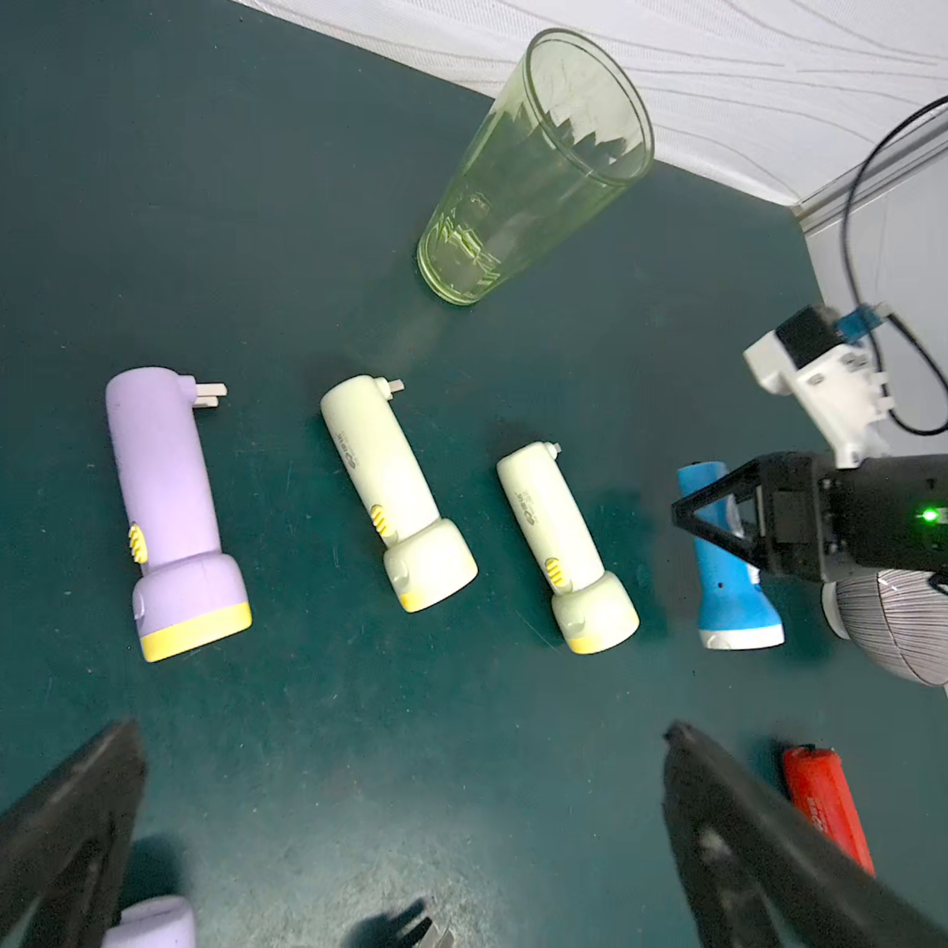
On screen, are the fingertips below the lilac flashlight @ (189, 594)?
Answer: Yes.
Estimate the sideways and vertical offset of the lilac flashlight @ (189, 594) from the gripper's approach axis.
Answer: 8.9 cm to the left, 5.8 cm down.
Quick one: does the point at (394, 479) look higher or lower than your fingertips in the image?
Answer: Higher.
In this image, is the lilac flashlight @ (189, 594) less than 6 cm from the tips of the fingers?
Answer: No.
